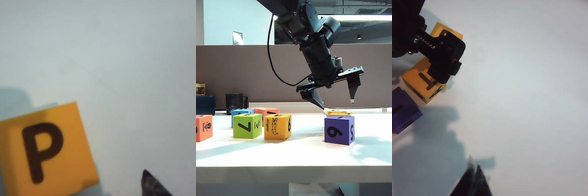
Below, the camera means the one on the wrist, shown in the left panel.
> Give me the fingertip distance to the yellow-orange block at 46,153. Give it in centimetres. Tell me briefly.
The yellow-orange block at 46,153 is located 2.4 cm from the end effector's fingertips.
